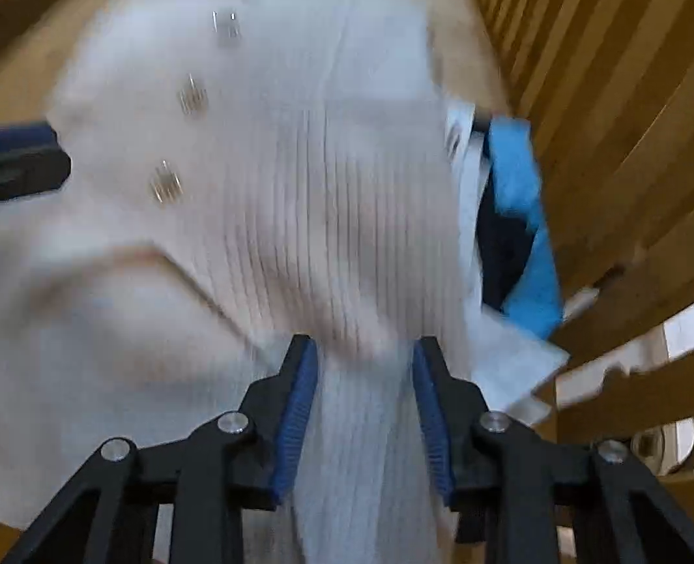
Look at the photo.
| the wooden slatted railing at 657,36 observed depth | 0.130 meters. |
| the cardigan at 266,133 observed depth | 0.137 meters. |
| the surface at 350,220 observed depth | 0.131 meters. |
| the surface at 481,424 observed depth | 0.079 meters. |
